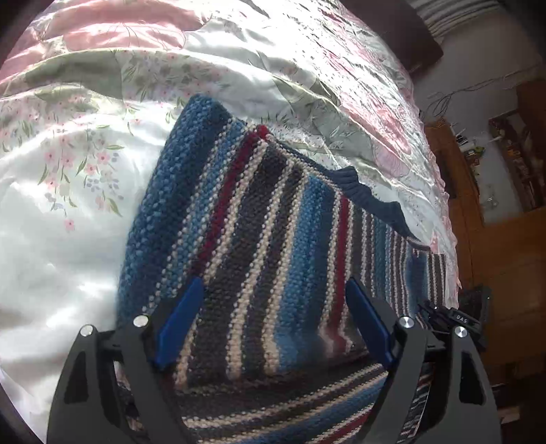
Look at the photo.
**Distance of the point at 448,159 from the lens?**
about 1.442 meters

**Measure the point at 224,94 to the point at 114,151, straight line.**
about 0.104 meters

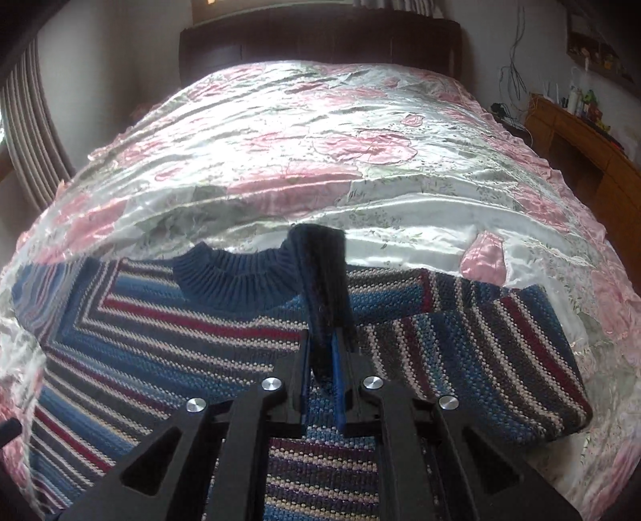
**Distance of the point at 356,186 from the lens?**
about 0.331 meters

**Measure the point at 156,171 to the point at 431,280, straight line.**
about 0.608 meters

